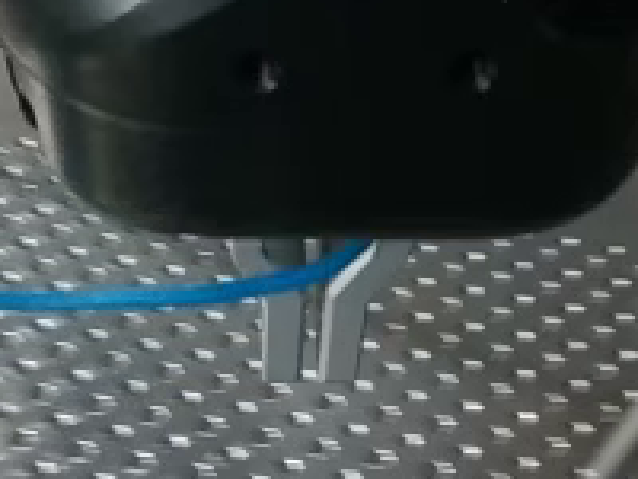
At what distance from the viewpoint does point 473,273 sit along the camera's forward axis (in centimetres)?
40.5

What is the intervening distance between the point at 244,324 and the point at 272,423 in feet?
0.151

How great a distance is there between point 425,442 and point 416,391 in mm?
22

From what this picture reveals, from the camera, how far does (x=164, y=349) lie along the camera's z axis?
35.1 cm

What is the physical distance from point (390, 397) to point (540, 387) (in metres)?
0.058

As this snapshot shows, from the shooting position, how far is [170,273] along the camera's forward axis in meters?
0.380

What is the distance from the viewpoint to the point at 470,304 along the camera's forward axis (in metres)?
0.391

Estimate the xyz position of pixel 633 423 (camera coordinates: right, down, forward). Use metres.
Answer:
(0.085, 0.050, 0.270)

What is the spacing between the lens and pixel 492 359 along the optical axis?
0.372 m

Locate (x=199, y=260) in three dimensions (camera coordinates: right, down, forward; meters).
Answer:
(-0.048, 0.008, 0.389)

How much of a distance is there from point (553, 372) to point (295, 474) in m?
0.112

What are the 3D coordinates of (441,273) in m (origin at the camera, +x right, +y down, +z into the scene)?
(0.050, 0.014, 0.402)

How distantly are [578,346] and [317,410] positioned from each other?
112 mm

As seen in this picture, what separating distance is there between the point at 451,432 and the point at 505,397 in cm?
3.0

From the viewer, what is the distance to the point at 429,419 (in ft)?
1.143

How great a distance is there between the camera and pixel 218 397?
1.110ft

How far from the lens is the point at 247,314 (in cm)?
36.9

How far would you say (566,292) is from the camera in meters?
0.405
